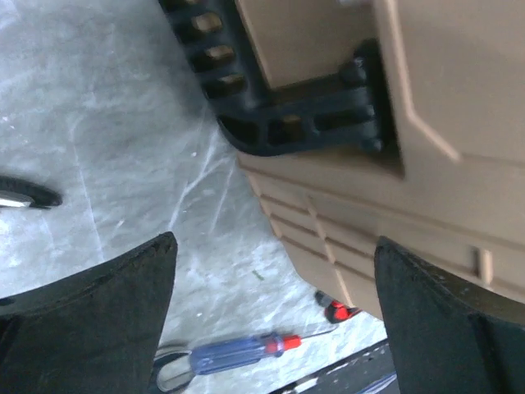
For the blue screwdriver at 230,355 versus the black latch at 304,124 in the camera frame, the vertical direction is down.
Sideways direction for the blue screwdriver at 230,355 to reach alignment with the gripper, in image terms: right.
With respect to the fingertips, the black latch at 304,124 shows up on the right side of the frame.
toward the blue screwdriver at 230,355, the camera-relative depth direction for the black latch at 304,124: farther
